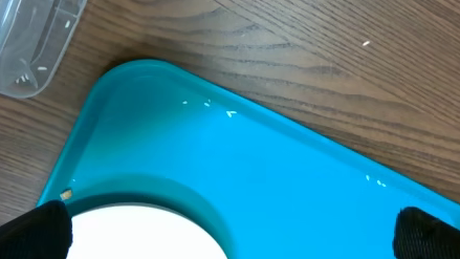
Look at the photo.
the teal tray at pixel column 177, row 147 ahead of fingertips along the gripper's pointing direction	6.7 in
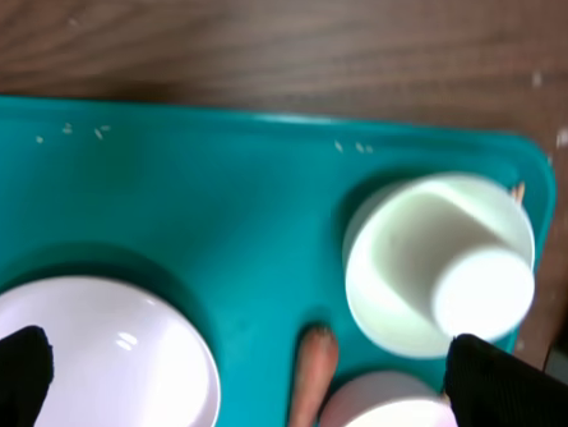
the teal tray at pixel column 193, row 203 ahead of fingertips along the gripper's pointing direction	7.0 in
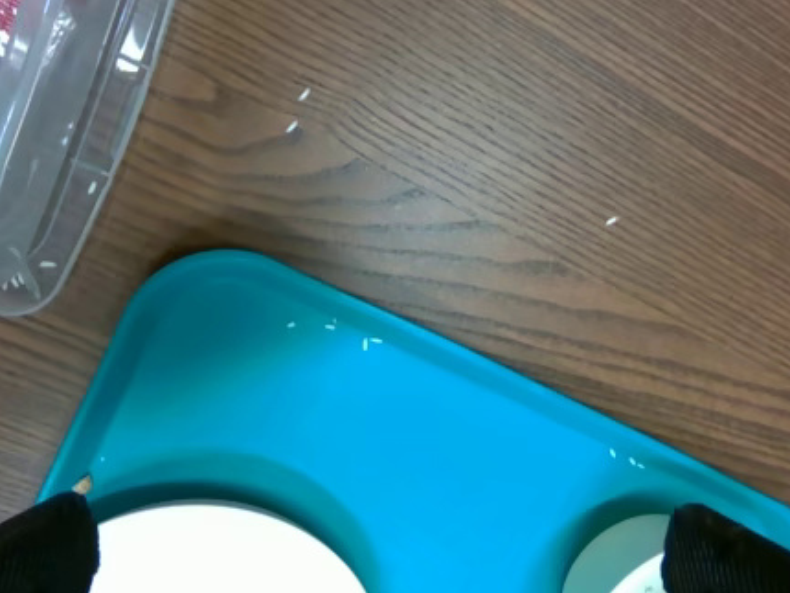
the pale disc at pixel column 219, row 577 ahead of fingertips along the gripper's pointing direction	5.3 in
